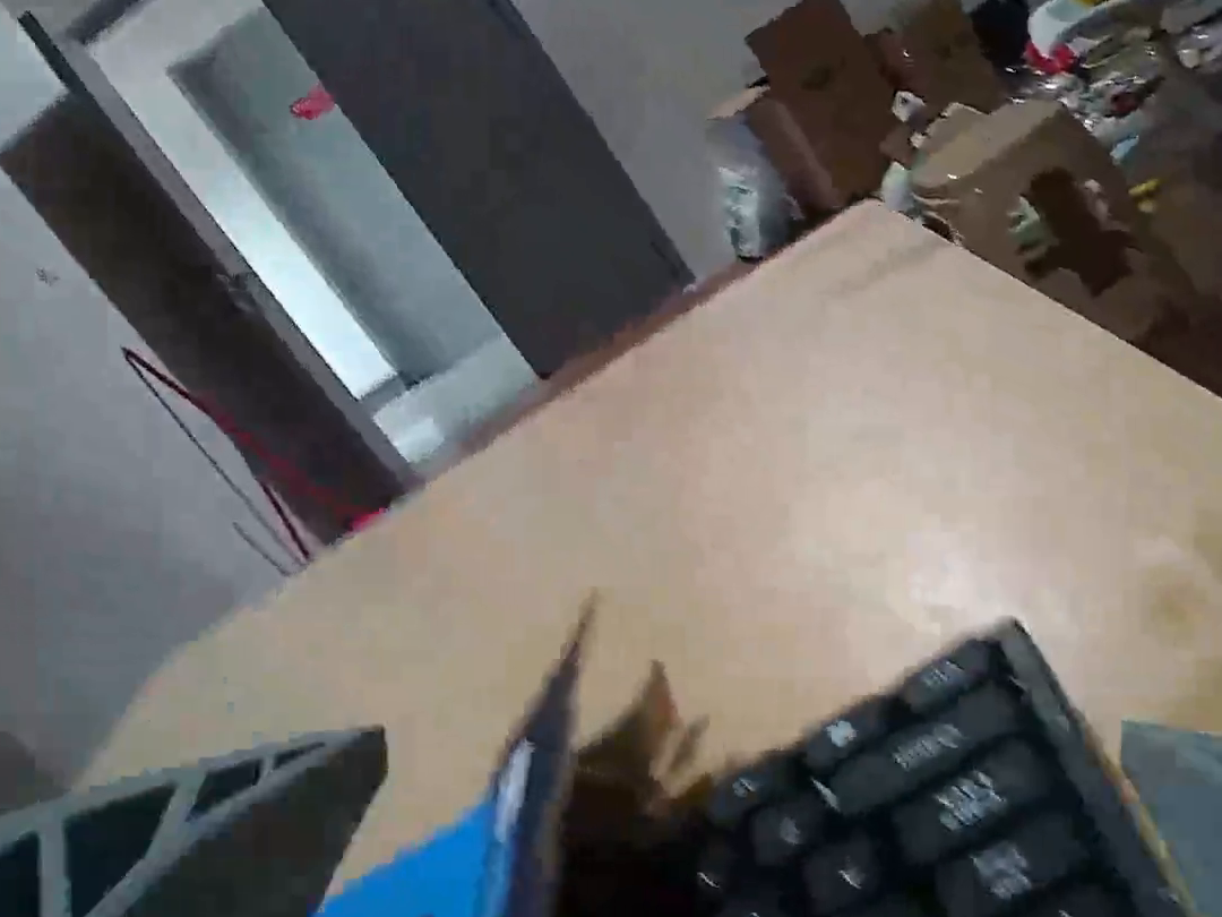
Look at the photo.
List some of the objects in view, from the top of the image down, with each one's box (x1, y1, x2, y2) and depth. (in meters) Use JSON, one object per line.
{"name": "brown cardboard box", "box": [709, 85, 849, 217], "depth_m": 3.685}
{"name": "brown cardboard box", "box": [912, 98, 1194, 341], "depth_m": 2.102}

